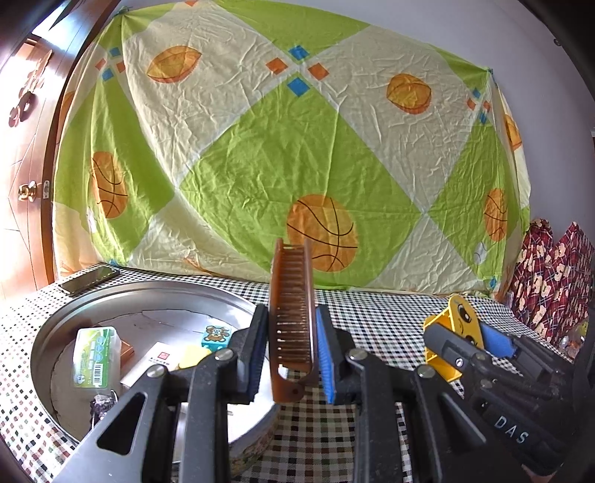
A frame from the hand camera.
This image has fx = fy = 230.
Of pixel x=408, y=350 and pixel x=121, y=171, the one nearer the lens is pixel x=408, y=350.
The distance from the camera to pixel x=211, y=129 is 38.3 cm.
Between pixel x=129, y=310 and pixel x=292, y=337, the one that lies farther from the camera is pixel x=129, y=310.
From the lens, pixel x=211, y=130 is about 38.4 cm away.
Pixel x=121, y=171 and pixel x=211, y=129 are 23.6 cm apart.
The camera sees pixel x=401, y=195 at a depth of 44.1 cm.
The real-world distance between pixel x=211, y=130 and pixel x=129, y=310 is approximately 35.5 cm.
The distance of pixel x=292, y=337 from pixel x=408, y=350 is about 27.8 cm.
